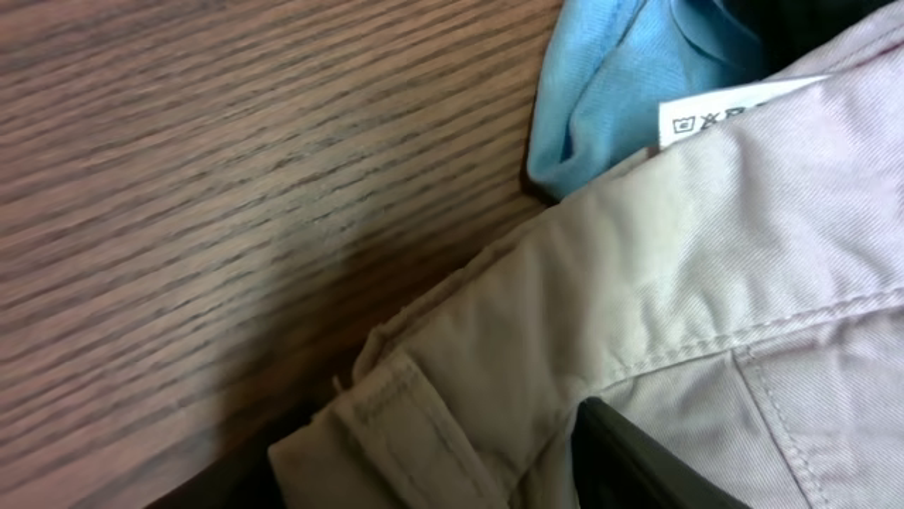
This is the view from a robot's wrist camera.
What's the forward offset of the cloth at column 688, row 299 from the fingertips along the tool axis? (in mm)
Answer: 20mm
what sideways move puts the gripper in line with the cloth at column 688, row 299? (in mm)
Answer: right 55mm
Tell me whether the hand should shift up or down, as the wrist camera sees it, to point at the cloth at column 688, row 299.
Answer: up
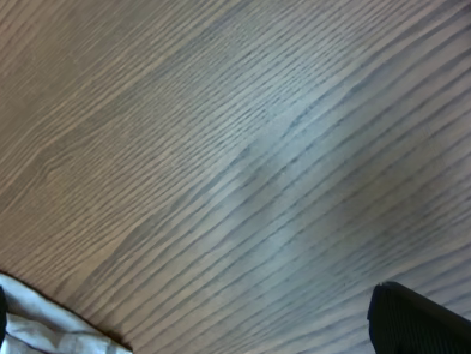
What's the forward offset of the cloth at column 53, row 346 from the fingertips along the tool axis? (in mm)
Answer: 161mm
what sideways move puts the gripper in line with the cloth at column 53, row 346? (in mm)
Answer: left 115mm
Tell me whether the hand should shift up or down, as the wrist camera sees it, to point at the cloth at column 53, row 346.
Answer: down
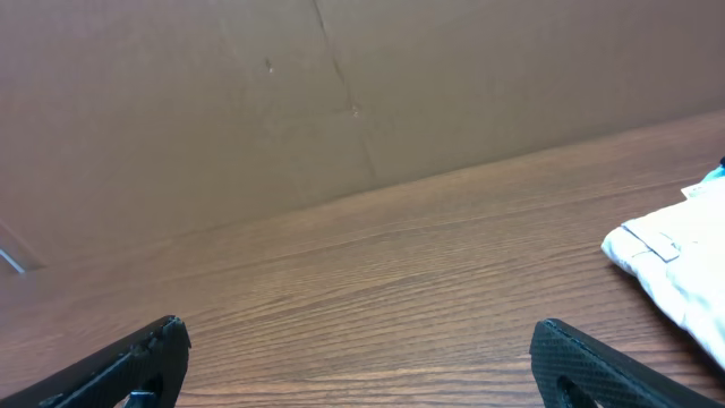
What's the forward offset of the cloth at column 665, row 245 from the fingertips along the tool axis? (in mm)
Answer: 171mm
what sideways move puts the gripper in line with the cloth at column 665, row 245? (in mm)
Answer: right 234mm
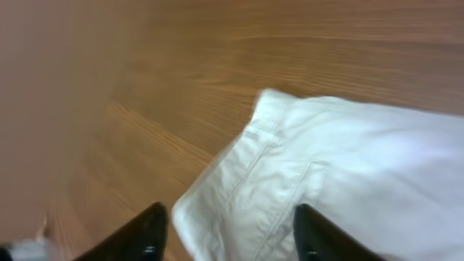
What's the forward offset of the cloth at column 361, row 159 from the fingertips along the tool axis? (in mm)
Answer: 128mm
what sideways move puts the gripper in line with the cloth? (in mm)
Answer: right 130mm
